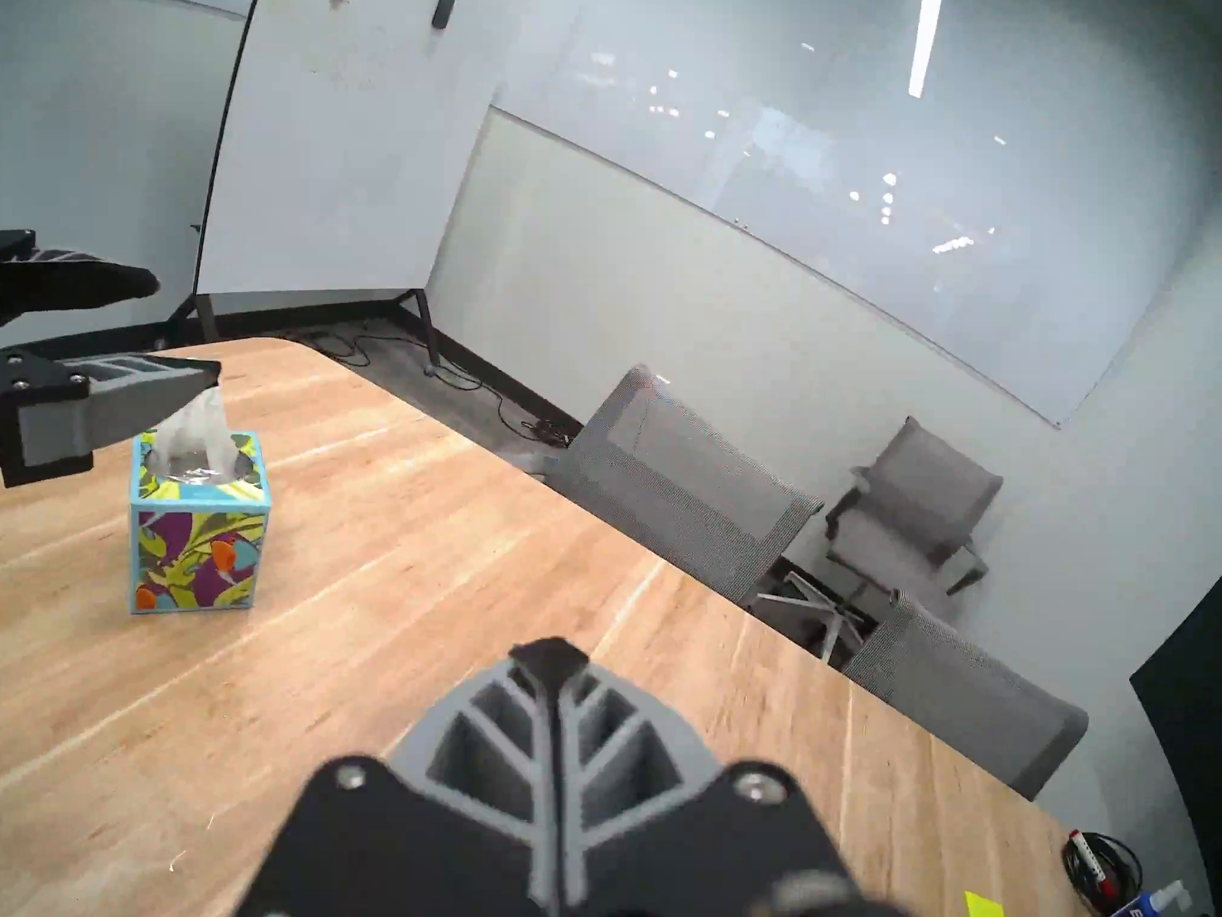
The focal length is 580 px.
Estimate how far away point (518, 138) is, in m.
2.473
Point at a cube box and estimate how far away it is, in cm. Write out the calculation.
Position in the image: (197, 544)
Edges: (130, 520), (268, 521)
Apparent size = sqrt((268 - 130)^2 + (521 - 520)^2) = 138 px
Physical size: about 10.8 cm
Depth = focal length * physical size / apparent size = 580 * 10.8 / 138 = 45.4 cm
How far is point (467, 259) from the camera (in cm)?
276.5
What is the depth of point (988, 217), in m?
1.812
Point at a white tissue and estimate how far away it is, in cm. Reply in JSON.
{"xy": [197, 431], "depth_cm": 46.8}
